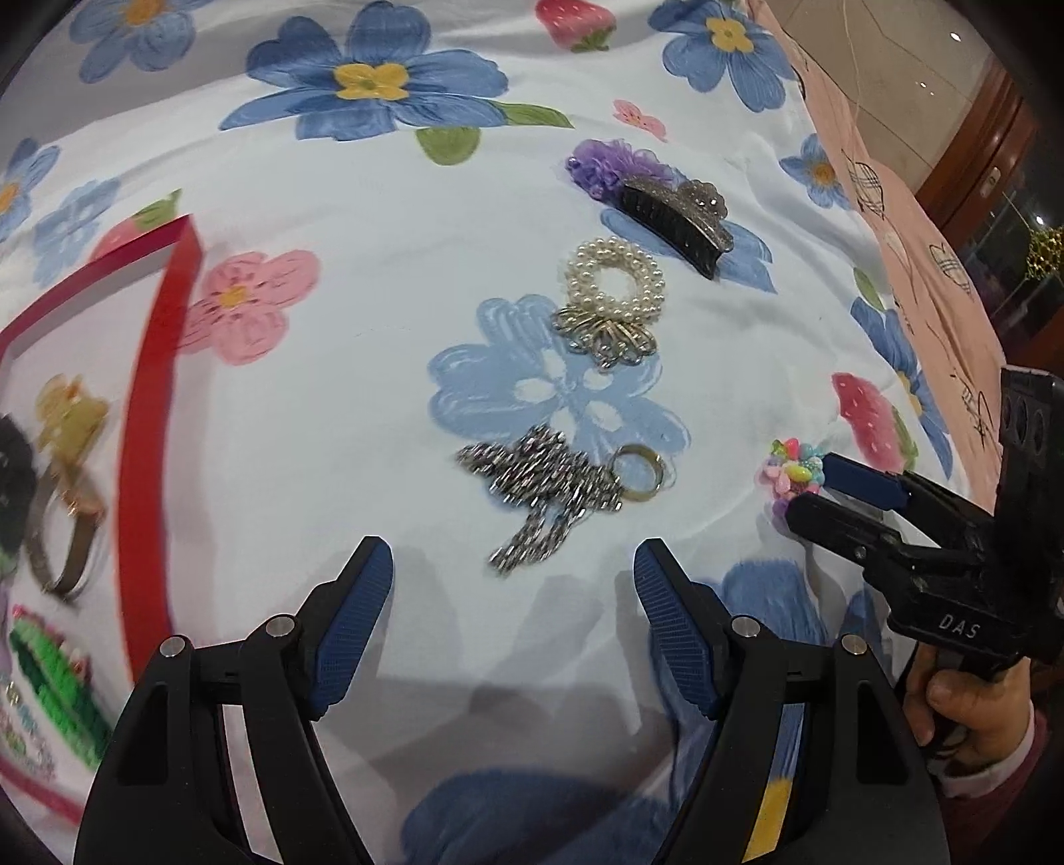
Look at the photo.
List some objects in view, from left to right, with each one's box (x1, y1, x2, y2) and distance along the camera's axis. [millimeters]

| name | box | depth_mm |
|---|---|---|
| silver beaded chain | [457, 425, 664, 573] | 152 |
| pearl bracelet | [552, 237, 665, 369] | 192 |
| purple scrunchie | [566, 139, 676, 206] | 251 |
| gold ring | [608, 443, 666, 502] | 165 |
| silver hair clip | [619, 176, 734, 279] | 227 |

